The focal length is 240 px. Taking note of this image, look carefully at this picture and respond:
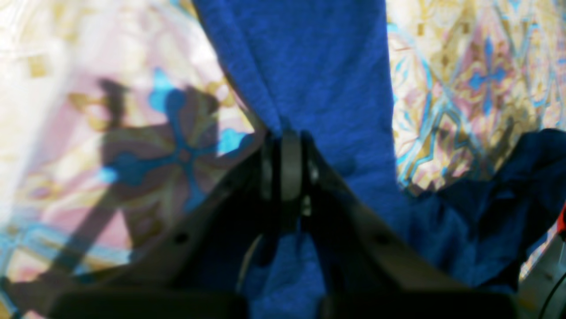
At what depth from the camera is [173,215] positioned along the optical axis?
0.111 m

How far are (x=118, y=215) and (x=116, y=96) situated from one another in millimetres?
49

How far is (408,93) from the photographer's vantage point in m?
0.181

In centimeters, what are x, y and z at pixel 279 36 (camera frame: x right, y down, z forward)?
(-0.4, -6.2, 11.9)

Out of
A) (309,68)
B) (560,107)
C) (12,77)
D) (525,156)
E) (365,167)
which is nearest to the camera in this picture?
(12,77)

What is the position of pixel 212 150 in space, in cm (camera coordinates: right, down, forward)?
(-3.6, -0.5, 11.6)

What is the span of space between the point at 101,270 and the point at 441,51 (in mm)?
260

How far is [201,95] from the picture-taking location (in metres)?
0.109

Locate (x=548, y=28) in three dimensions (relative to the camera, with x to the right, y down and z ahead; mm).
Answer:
(322, -163, 287)

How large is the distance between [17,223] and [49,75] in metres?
0.054

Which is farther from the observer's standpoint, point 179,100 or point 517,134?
point 517,134

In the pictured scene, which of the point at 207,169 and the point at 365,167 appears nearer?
the point at 207,169

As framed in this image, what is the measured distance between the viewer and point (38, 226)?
88 millimetres

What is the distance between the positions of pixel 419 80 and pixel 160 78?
0.180 meters

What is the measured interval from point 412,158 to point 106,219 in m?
0.206

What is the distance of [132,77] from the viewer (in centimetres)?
9.5

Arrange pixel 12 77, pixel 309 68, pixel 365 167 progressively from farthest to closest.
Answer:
pixel 365 167, pixel 309 68, pixel 12 77

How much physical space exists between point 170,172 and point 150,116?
25 millimetres

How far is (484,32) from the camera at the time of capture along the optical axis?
0.218 m

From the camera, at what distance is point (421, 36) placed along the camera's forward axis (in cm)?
17.7

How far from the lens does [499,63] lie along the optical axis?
0.791 feet

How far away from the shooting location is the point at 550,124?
0.339 meters

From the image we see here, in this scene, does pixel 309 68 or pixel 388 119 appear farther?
pixel 388 119
